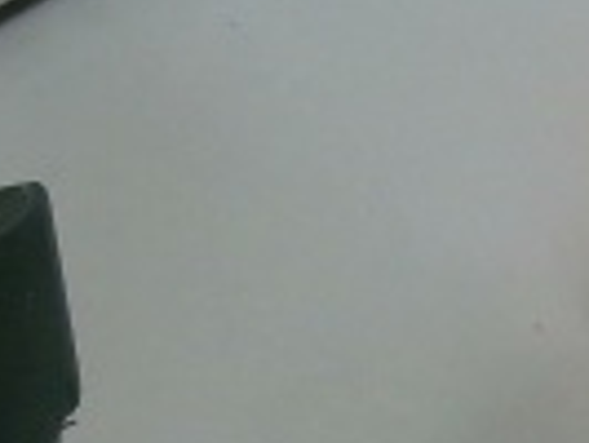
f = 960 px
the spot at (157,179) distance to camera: 268 millimetres.
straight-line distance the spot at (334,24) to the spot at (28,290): 223 millimetres.
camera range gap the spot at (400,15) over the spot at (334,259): 59 millimetres.
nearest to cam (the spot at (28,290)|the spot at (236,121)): The spot at (28,290).
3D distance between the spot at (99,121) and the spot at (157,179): 37 millimetres.
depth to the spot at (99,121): 294 millimetres.
